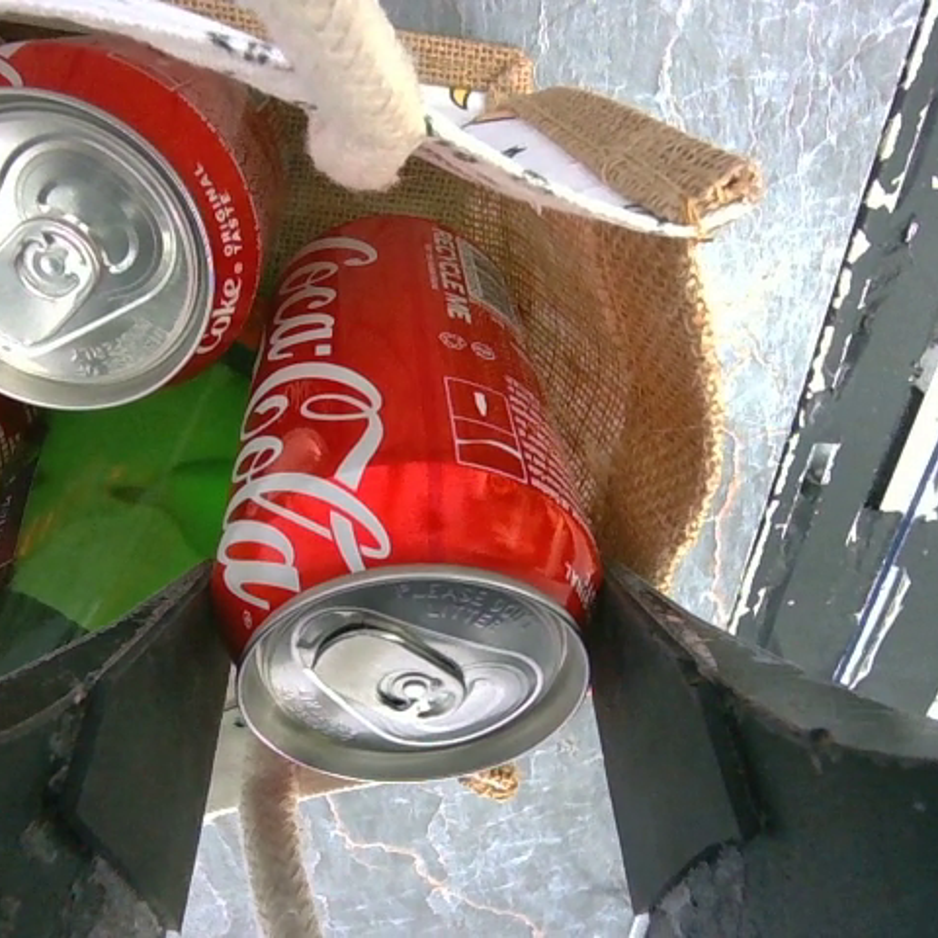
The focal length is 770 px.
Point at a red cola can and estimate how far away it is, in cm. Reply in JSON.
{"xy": [405, 577], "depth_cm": 10.6}
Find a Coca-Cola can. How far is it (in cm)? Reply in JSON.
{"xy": [77, 210], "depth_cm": 12.0}
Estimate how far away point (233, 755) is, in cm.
15.8
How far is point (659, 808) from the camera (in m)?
0.104
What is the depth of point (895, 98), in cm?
23.0
